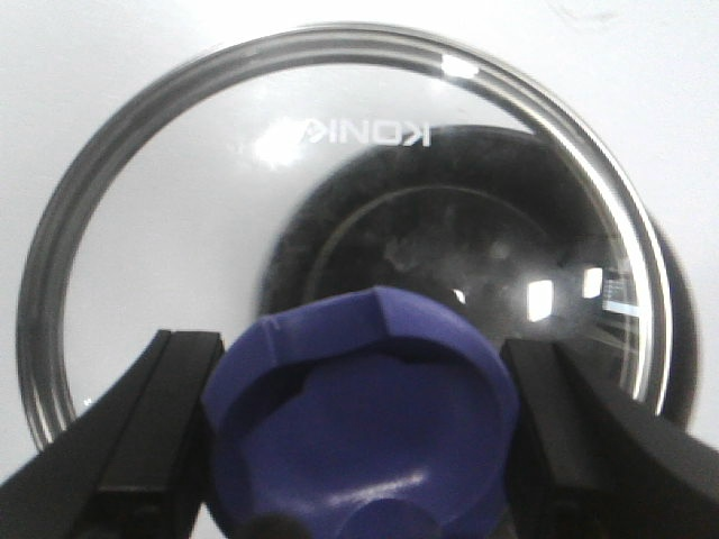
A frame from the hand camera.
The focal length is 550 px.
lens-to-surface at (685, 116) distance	29.8 cm.
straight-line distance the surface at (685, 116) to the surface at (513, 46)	9.9 cm.
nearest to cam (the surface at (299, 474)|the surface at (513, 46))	The surface at (299, 474).
